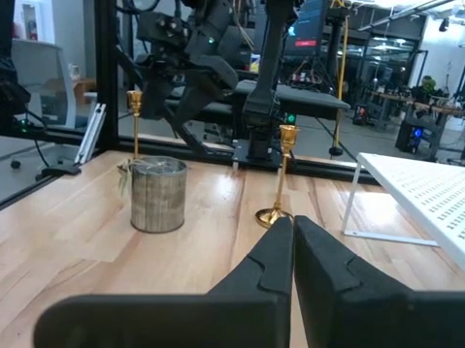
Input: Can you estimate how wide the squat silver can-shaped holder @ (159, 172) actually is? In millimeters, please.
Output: 70 millimetres
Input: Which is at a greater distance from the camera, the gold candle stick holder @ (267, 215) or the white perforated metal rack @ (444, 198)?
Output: the gold candle stick holder
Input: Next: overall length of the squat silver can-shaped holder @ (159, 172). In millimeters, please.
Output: 106 millimetres
